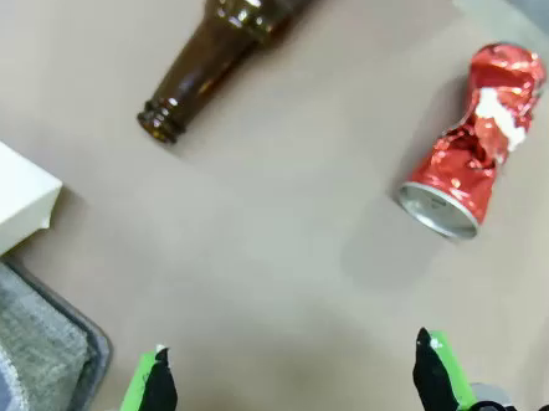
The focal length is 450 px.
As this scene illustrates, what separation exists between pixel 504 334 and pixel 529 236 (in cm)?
6.1

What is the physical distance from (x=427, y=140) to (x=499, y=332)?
4.70 inches

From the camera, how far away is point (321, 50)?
27.2 cm

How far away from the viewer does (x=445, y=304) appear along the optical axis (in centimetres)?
23.4

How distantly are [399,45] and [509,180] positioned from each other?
0.110 metres

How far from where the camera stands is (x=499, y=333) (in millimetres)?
230

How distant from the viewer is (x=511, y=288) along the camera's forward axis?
237 millimetres

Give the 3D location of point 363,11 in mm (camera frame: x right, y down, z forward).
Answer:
(59, -129, 279)

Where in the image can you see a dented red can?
(472, 142)

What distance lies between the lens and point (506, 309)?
0.234 m

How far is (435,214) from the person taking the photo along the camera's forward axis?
0.242 m

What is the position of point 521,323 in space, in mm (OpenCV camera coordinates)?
(145, 66, 231)

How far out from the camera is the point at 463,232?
237 mm

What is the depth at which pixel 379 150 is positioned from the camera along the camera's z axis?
25.6 centimetres

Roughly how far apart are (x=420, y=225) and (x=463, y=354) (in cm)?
7.7
